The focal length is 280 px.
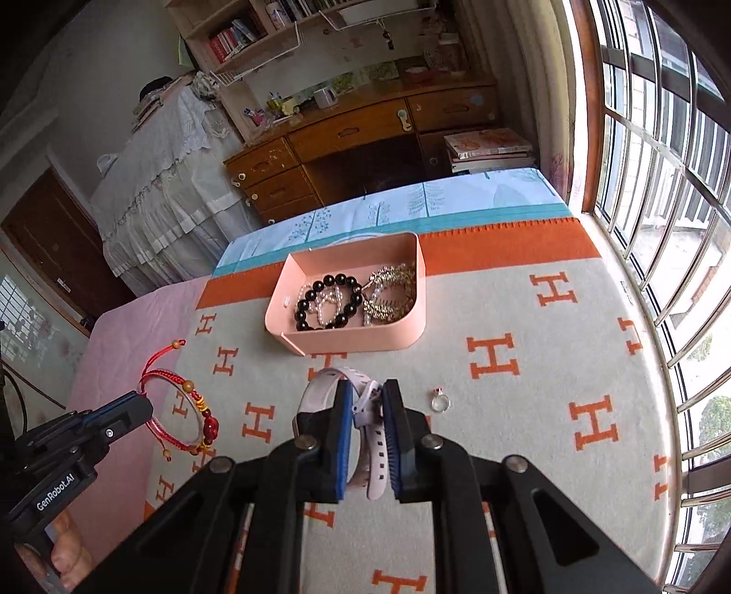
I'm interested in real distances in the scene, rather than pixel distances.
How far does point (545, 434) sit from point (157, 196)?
175.2 cm

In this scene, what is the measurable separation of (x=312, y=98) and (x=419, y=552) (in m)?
1.666

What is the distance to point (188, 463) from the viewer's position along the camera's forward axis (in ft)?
0.940

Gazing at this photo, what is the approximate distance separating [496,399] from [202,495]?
23.3 centimetres

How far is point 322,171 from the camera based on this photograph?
3.855ft

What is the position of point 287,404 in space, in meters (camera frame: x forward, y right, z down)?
(0.292, -0.088, 0.100)

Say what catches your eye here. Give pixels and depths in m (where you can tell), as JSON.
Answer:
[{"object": "pale pink smartwatch", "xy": [319, 389], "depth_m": 0.134}, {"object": "bracelet", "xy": [200, 411]}, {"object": "ring", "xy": [439, 402]}]

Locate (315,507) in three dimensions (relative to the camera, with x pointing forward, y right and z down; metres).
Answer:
(0.215, -0.048, 0.182)

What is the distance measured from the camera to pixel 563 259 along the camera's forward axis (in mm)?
268

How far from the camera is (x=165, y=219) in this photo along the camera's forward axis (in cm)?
117.7

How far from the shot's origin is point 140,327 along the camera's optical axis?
82.7 centimetres

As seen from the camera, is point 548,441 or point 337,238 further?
point 337,238

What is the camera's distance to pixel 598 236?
64.4 cm

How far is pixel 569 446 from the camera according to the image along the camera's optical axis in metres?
0.170

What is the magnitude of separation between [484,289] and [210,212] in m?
1.327

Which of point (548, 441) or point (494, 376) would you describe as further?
point (494, 376)

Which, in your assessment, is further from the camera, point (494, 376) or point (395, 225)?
point (395, 225)

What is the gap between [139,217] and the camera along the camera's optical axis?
3.944ft
